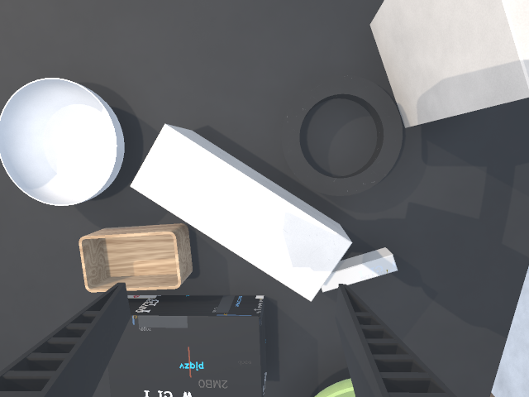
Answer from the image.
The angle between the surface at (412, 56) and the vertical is 0 deg.
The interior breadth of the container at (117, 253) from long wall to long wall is 51 mm.
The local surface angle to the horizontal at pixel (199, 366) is 0 deg.
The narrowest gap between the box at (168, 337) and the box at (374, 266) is 61 mm.
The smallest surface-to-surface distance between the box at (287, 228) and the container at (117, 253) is 28 mm.
